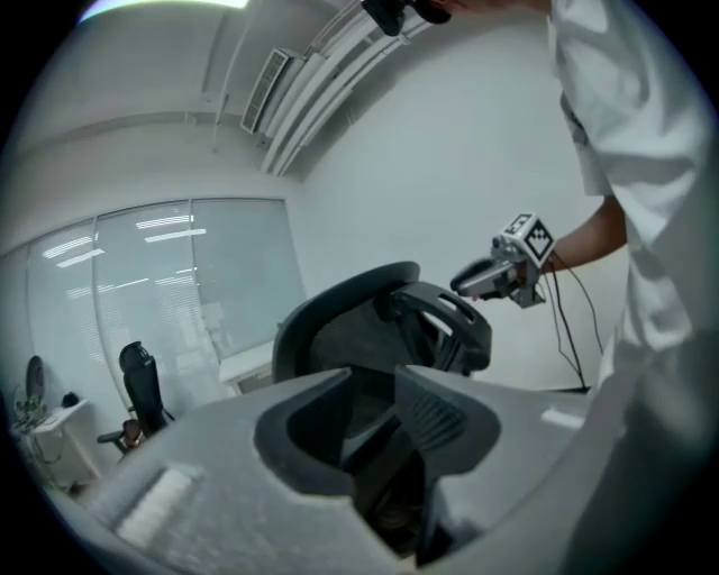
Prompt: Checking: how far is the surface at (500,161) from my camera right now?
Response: I'd estimate 0.71 m.

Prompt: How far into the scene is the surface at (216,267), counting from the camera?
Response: Maybe 1.33 m.

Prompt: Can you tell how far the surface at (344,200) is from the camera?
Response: I'd say 1.63 m.

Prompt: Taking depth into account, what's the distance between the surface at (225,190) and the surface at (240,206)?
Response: About 0.26 m, straight-line.

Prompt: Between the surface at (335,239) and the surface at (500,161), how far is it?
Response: About 1.62 m, straight-line.

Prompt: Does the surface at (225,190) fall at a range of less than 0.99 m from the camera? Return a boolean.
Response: False

